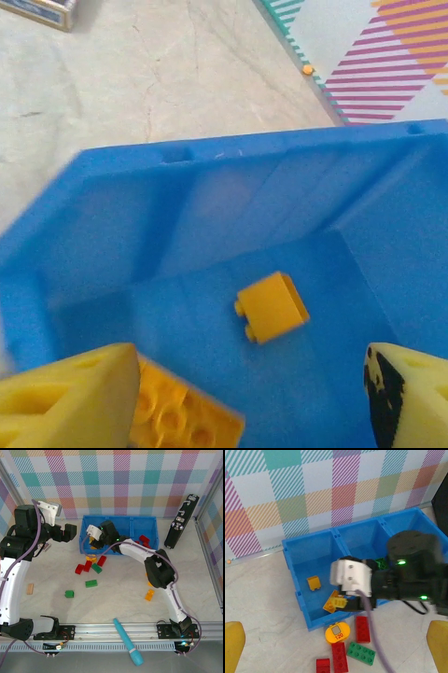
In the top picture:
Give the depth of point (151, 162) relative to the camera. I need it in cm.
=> Maybe 12.8 centimeters.
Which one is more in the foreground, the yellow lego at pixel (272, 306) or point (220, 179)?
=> That's point (220, 179).
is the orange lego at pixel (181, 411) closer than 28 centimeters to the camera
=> yep
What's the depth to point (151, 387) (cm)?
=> 17.0 centimeters from the camera.
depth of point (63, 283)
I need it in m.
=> Depth: 0.176 meters.
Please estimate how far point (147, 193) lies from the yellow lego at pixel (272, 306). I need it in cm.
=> I get 10.7 centimeters.
